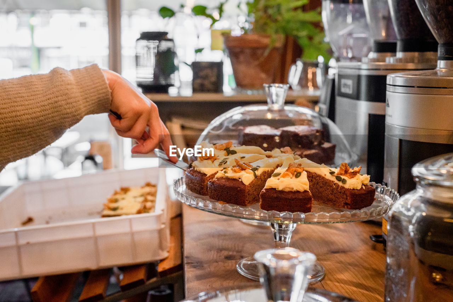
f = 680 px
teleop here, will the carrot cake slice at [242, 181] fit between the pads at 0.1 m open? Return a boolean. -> True
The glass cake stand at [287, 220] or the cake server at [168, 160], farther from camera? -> The cake server is further.
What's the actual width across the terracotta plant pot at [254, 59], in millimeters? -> My estimate is 147 mm.
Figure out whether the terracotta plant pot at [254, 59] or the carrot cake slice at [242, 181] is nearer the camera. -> Closer: the carrot cake slice
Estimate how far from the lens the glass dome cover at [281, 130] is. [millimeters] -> Around 1175 mm.
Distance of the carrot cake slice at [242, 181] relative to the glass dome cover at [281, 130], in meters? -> Somewhere around 0.228 m.
